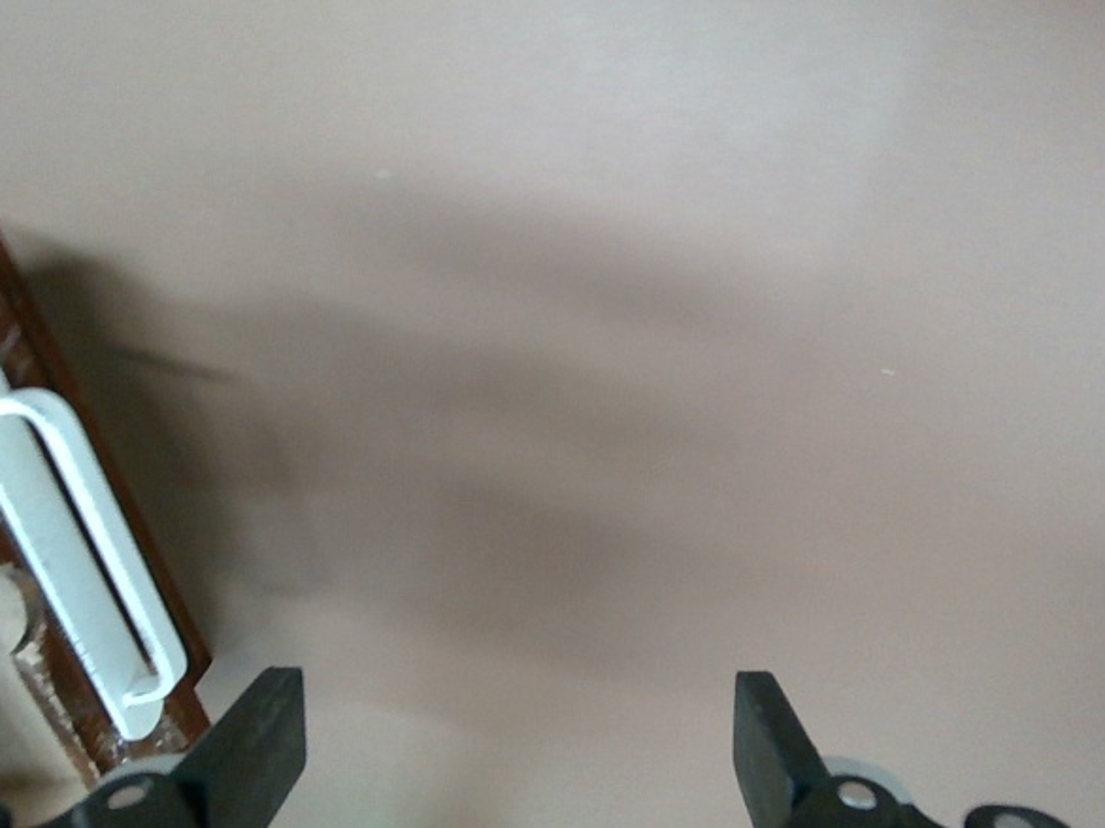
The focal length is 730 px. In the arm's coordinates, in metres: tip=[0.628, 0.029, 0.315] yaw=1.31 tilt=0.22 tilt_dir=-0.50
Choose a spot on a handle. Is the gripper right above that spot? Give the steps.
Handle: pixel (74, 551)
Going straight down, the gripper lands at: (572, 302)
Offset right in the image ≈ -0.247 m
Offset up in the image ≈ -0.092 m
Image right, in the arm's axes = (cos(yaw), sin(yaw)) = (cos(1.31), sin(1.31)) = (0.258, 0.966)
Image up, in the arm's axes = (-sin(yaw), cos(yaw)) = (-0.966, 0.258)
Move = offset right · image right + offset up · image up = -0.247 · (0.258, 0.966) + (-0.092) · (-0.966, 0.258) = (0.025, -0.262) m
New position = tip + move = (0.628, 0.029) + (0.025, -0.262) = (0.653, -0.233) m
Distance to move = √(0.025² + (-0.262)²) = 0.263 m
Lined up (within 0.02 m)? 0.263 ≥ 0.02, so no
